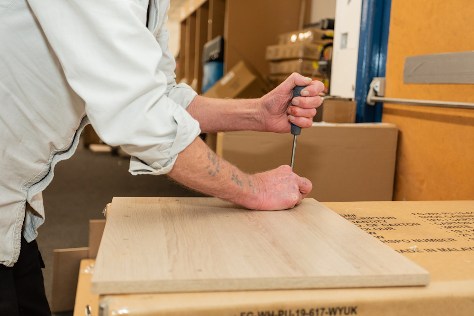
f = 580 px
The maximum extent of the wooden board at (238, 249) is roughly 58 centimeters.
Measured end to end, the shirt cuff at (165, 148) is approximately 16 centimeters.
